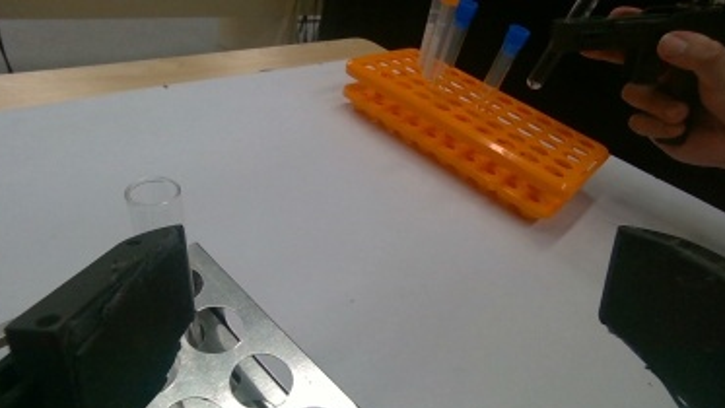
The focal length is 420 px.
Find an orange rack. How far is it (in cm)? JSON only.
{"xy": [527, 160], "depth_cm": 33.8}
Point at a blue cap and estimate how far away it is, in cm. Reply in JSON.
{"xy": [516, 37], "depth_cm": 32.7}
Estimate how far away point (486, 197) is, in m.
0.375
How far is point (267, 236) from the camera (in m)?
0.280
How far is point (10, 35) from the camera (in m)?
1.241
